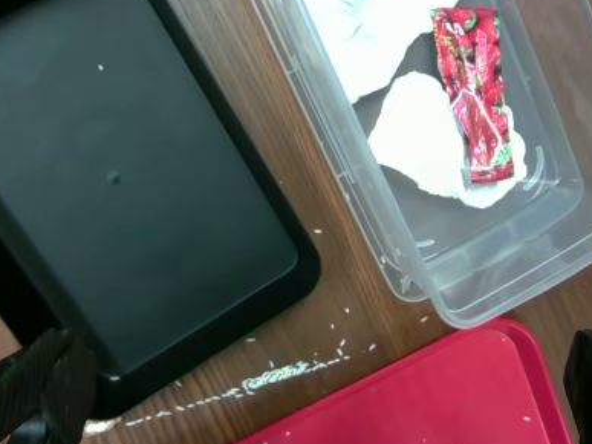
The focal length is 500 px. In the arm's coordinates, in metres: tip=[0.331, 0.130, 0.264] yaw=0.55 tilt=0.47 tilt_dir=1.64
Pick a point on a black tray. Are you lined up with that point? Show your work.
Black tray: at (92, 163)
Going straight down, the gripper lands at: (242, 209)
Gap right in the image ≈ -0.101 m
Gap up in the image ≈ 0.034 m
Image right, in the arm's axes = (cos(yaw), sin(yaw)) = (cos(0.55), sin(0.55)) = (0.853, 0.523)
Image up, in the arm's axes = (-sin(yaw), cos(yaw)) = (-0.523, 0.853)
Move = gap right * image right + gap up * image up = -0.101 * (0.853, 0.523) + 0.034 * (-0.523, 0.853) = (-0.104, -0.024) m
New position = tip + move = (0.331, 0.130) + (-0.104, -0.024) = (0.227, 0.106) m
Distance to move = sqrt((-0.104)^2 + (-0.024)^2) = 0.107 m
Lined up (within 0.02 m)? 0.107 >= 0.02, so no
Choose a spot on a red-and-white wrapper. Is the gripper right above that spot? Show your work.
Red-and-white wrapper: at (473, 95)
Going straight down, the gripper lands at: (242, 209)
Gap right in the image ≈ 0.170 m
Gap up in the image ≈ 0.086 m
Image right, in the arm's axes = (cos(yaw), sin(yaw)) = (cos(0.55), sin(0.55)) = (0.853, 0.523)
Image up, in the arm's axes = (-sin(yaw), cos(yaw)) = (-0.523, 0.853)
Move = gap right * image right + gap up * image up = 0.170 * (0.853, 0.523) + 0.086 * (-0.523, 0.853) = (0.100, 0.162) m
New position = tip + move = (0.331, 0.130) + (0.100, 0.162) = (0.431, 0.292) m
Distance to move = sqrt(0.100^2 + 0.162^2) = 0.190 m
Lined up (within 0.02 m)? 0.190 >= 0.02, so no
